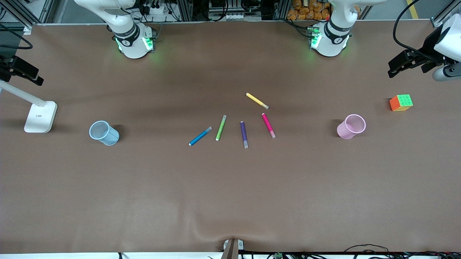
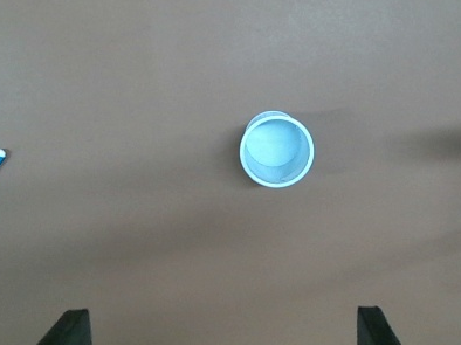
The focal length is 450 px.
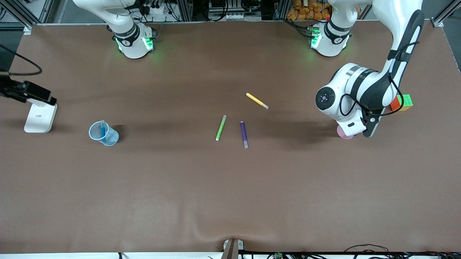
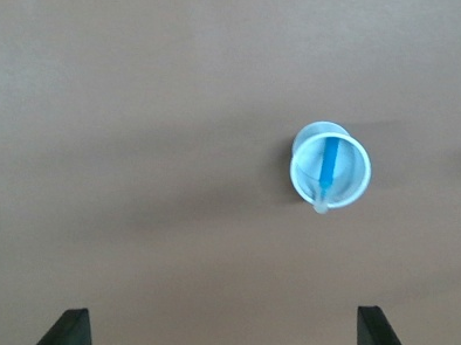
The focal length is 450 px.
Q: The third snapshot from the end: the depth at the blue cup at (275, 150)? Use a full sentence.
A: The blue cup at (275, 150) appears at a camera distance of 0.642 metres.
